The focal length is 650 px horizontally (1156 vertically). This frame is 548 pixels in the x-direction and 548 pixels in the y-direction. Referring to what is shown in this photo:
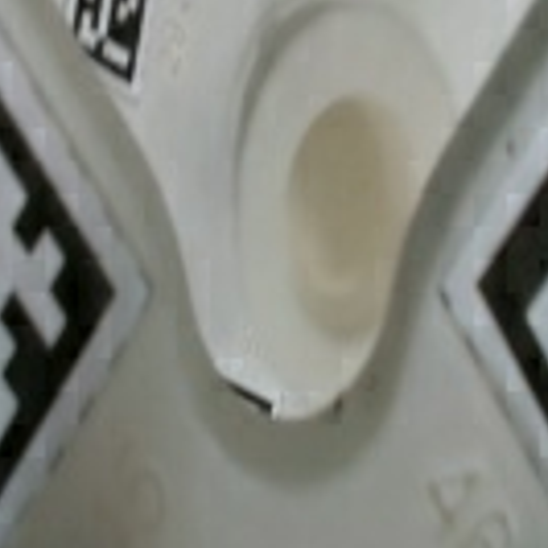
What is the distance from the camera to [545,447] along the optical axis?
0.07m

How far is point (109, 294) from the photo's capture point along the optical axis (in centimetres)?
6.4

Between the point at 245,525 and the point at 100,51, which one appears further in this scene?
the point at 100,51

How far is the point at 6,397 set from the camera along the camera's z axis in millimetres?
65

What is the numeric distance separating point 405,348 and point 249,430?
0.060ft

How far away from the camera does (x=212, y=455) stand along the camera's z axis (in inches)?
2.69

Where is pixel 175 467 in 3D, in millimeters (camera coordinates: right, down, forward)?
(-11, 12, 68)

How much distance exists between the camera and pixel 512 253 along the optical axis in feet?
0.21

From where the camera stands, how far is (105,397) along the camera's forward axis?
66 mm

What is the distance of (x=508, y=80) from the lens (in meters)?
0.07

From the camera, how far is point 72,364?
0.214ft

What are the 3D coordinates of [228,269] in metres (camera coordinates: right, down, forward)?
(-0.013, -0.001, 0.192)

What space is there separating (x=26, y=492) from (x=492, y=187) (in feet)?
0.17

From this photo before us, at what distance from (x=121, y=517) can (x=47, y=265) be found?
0.68 inches

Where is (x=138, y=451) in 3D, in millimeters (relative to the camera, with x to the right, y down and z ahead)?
(-14, 11, 68)

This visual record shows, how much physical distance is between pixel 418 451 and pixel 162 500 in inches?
1.07

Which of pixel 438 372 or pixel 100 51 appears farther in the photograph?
pixel 100 51

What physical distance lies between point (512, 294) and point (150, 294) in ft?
0.12

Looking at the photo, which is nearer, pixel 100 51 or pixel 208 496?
pixel 208 496

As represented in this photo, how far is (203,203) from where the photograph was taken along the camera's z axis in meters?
0.19
